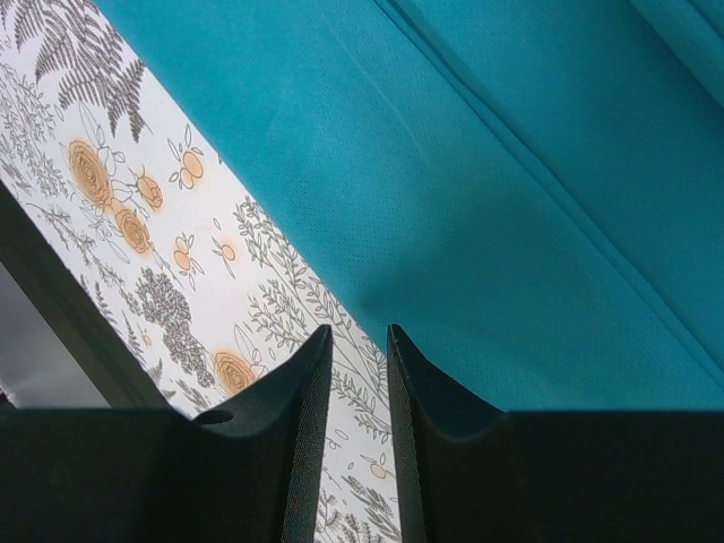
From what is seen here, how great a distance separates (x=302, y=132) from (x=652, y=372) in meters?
0.131

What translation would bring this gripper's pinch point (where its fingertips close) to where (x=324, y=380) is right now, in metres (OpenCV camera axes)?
(-0.009, 0.009, -0.029)

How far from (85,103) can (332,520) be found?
0.276 m

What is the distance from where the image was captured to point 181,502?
3.9 centimetres

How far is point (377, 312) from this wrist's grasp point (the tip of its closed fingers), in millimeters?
18

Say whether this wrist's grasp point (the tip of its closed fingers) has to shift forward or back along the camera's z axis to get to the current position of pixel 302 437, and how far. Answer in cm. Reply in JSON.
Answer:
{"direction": "back", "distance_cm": 6.6}

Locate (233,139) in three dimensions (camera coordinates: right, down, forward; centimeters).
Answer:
(-4.9, -5.2, 16.9)

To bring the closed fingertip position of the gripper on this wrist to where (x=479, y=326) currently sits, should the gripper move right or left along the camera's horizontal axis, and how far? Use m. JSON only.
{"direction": "right", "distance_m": 0.040}

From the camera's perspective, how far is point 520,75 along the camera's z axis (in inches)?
4.34

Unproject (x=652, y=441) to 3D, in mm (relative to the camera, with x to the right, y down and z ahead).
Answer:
(21, 12, 32)

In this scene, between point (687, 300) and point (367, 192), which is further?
point (367, 192)

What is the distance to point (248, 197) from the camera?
0.190 meters

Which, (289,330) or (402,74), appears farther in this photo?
(289,330)

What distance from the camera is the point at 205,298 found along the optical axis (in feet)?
0.798

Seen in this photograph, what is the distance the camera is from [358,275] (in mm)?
164

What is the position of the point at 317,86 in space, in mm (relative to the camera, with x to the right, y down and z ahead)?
(-15, -62, 144)

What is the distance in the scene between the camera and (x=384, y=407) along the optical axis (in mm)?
200

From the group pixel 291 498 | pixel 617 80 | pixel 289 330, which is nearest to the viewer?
pixel 291 498

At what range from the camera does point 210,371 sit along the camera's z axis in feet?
0.909

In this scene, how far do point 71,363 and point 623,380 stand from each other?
1.556ft

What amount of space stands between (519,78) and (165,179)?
0.172m

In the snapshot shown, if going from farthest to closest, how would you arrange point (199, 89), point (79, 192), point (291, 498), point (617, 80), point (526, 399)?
1. point (79, 192)
2. point (199, 89)
3. point (526, 399)
4. point (617, 80)
5. point (291, 498)

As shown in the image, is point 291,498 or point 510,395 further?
point 510,395

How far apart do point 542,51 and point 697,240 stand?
0.192 feet

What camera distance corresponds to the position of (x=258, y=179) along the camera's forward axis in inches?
6.68

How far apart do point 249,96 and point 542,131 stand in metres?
0.102

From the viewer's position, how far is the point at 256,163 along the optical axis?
0.168 metres
